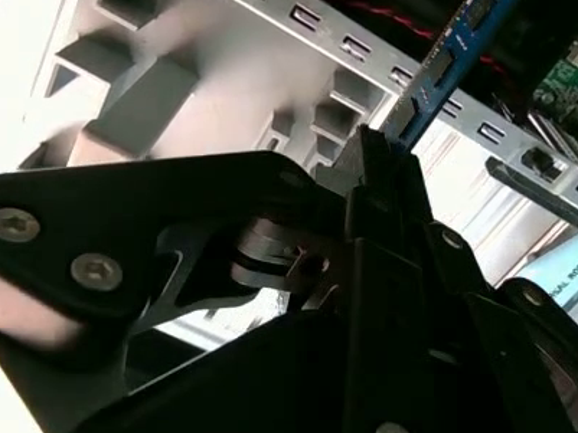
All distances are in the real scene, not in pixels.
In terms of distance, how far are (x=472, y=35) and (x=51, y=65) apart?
0.299m

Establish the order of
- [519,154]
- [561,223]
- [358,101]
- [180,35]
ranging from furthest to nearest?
[561,223] > [180,35] > [358,101] > [519,154]

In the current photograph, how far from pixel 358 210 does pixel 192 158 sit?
0.113 feet

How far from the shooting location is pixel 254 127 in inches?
16.46

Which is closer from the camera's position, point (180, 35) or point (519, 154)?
point (519, 154)

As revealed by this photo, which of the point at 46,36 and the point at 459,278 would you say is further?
the point at 46,36

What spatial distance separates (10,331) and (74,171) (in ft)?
0.093

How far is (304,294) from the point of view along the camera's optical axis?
0.115 metres

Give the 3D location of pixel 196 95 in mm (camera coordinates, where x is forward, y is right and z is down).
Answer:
(409, -64, -86)

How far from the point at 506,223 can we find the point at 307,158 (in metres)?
0.171

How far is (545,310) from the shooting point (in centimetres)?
11.7

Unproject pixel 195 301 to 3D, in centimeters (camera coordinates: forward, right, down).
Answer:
(10.7, -1.7, 1.6)

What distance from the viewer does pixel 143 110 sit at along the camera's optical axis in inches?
12.95

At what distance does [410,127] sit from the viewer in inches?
6.24

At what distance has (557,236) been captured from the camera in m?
0.445

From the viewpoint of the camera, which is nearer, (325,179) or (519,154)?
(325,179)

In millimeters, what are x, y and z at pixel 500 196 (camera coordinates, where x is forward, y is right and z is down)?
(434, 166, -16)

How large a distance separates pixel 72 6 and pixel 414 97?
0.308 meters

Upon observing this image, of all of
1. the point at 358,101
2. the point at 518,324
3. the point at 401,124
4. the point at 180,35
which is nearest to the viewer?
the point at 518,324

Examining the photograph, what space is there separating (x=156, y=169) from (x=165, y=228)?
0.050 ft

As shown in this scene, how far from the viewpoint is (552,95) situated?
0.371m

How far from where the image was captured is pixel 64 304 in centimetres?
7.4

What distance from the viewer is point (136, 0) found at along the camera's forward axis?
1.192ft
